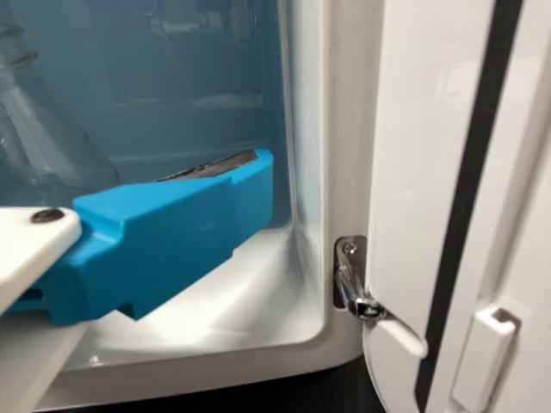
Judge whether the surface at (325,253) lies more than 30 centimeters away from the camera.
No.
Find which of the surface at (527,95) and the surface at (121,69) lies farther from the camera. Tell me briefly.
The surface at (121,69) lies farther out.
Compare the depth of the surface at (227,333) and the surface at (438,236); which is closer to the camera? Tell me briefly.
The closer one is the surface at (438,236).
Which is at a greater distance from the camera, the surface at (368,58) or the surface at (236,362)? Tell me briefly.
The surface at (236,362).
Estimate the true distance between the surface at (325,253) and the surface at (236,362). Tell me briefly.
Just about 6.3 centimeters.
